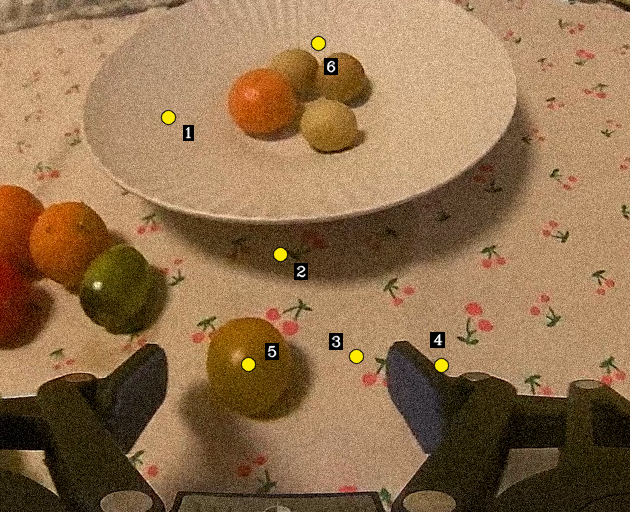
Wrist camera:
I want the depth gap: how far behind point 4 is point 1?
0.074 m
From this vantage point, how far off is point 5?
0.162 m
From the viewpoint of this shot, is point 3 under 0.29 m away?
yes
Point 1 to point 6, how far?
0.105 m
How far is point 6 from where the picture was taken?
0.293 m
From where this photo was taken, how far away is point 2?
0.216 m
